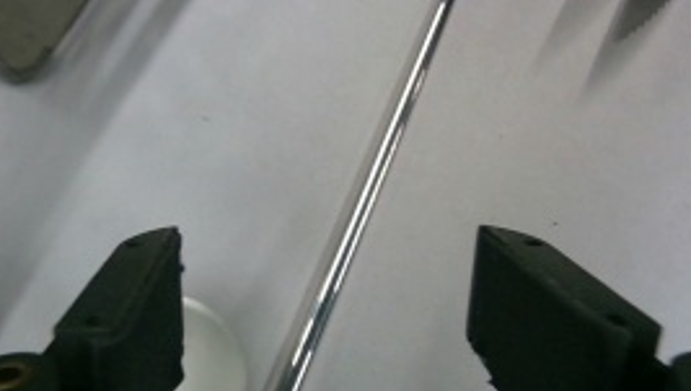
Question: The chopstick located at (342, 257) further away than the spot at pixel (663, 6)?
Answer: no

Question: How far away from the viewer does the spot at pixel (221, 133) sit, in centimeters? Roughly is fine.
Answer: 16 centimeters

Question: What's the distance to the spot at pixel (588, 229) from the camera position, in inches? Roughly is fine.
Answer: 7 inches

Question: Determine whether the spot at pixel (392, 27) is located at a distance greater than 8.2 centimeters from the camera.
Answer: yes

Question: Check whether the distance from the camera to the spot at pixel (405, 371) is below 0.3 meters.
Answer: yes

